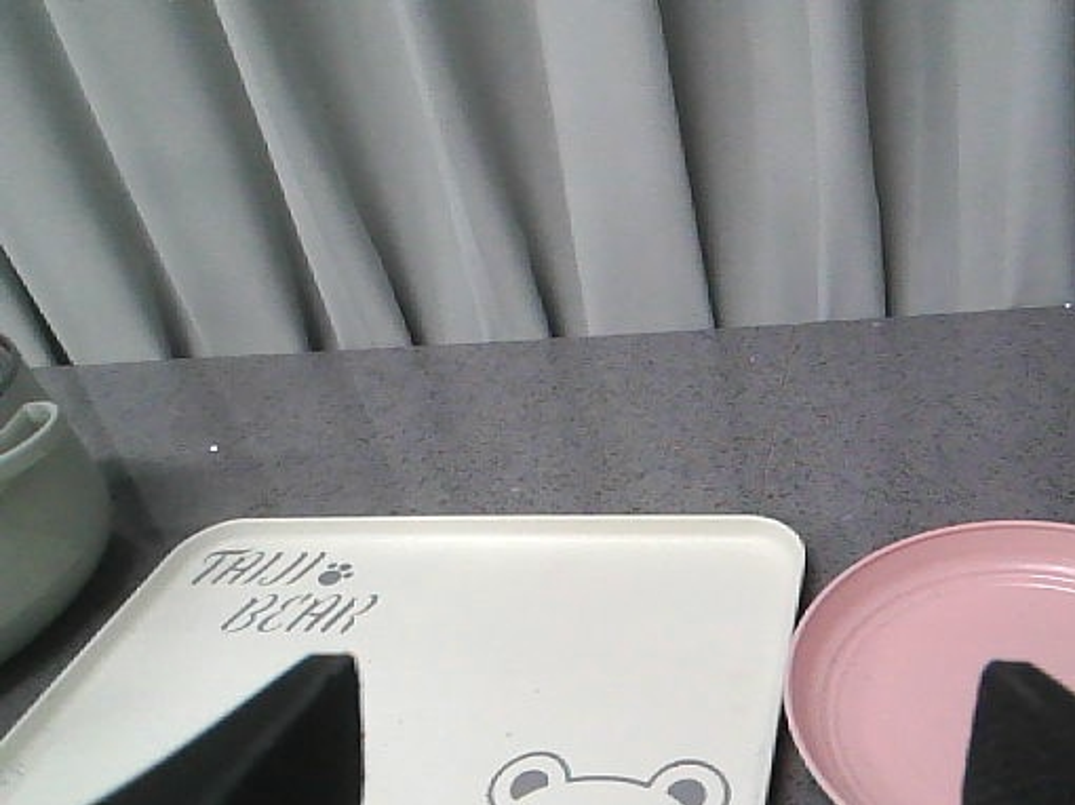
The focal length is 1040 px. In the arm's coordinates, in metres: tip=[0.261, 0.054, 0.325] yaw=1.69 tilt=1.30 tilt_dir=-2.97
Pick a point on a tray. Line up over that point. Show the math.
Tray: at (574, 673)
Going straight down, the gripper lands: below the image
Offset right in the image: about -0.093 m
Offset up in the image: about 0.264 m
Image right, in the arm's axes = (cos(yaw), sin(yaw)) = (cos(1.69), sin(1.69)) = (-0.119, 0.993)
Image up, in the arm's axes = (-sin(yaw), cos(yaw)) = (-0.993, -0.119)
Move = offset right * image right + offset up * image up = -0.093 * (-0.119, 0.993) + 0.264 * (-0.993, -0.119) = (-0.251, -0.124) m
Target = tip + move = (0.261, 0.054) + (-0.251, -0.124) = (0.010, -0.070) m
Distance to move = sqrt((-0.251)^2 + (-0.124)^2) = 0.280 m
Lined up before moving (within 0.02 m)? 0.280 >= 0.02, so no
